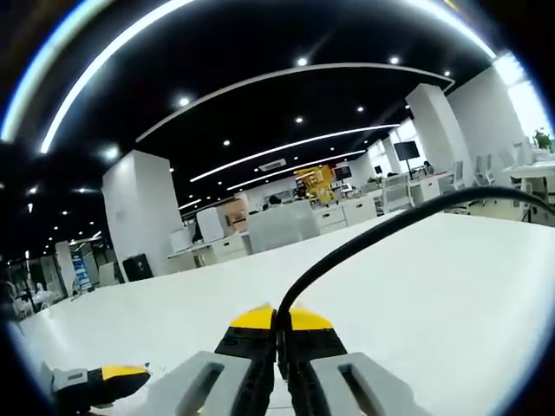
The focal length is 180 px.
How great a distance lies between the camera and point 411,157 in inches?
105.78

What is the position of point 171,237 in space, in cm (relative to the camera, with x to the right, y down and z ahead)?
(-148.7, 22.4, 217.5)

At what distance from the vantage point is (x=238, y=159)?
4.532 metres

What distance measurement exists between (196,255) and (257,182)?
258.7cm

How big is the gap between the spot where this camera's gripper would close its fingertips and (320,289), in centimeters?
17.7

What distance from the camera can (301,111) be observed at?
10.920 feet

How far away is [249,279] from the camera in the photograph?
434mm

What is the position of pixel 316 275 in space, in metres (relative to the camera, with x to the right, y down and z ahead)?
(0.015, 0.024, 0.076)

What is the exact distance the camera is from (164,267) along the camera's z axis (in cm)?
222.8

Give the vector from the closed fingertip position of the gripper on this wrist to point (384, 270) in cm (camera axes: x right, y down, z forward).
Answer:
(16.1, 2.8, 13.3)

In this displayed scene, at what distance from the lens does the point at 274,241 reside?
1.199m

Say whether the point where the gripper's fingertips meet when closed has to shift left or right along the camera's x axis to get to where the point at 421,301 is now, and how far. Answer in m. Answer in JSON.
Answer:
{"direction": "right", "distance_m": 0.153}

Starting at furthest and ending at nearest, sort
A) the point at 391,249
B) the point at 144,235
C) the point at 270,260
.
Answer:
the point at 144,235 > the point at 270,260 > the point at 391,249

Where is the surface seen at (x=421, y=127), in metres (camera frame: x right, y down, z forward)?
(2.858, -1.880, 2.519)

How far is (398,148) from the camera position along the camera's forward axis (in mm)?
2720

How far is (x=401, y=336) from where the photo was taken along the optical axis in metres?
0.120

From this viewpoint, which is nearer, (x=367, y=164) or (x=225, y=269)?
(x=225, y=269)

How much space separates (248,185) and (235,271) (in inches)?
179.33

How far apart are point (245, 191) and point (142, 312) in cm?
486.0

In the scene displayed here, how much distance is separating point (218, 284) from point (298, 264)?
220mm

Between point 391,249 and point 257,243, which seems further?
point 257,243

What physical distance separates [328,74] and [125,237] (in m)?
4.153

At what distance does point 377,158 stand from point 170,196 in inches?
215.57

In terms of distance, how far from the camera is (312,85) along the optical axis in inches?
99.29

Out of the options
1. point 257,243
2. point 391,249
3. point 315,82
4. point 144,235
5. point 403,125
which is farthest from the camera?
point 403,125

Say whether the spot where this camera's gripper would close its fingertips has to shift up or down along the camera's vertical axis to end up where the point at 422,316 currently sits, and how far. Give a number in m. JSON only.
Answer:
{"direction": "down", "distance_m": 0.045}

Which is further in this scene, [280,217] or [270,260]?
[280,217]
